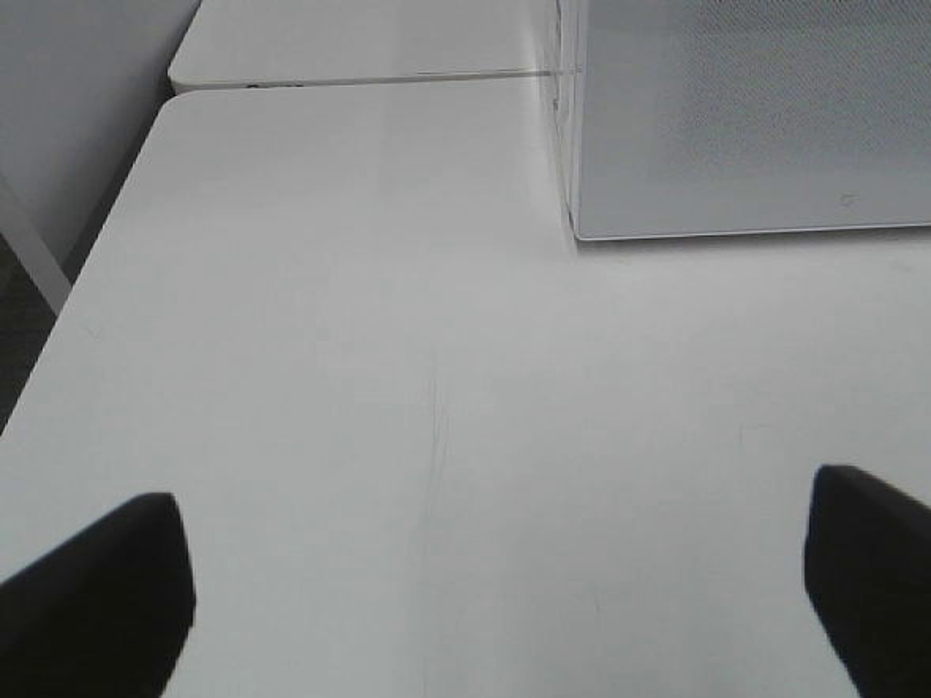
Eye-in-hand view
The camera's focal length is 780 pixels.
Is the microwave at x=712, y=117 beyond where the jaws end up after a 0.26 metres advance along their pointing direction?
Yes

how far sideways is the microwave from the tool tip
Give it in m. Reply in plain English.
That's 0.128 metres to the right.

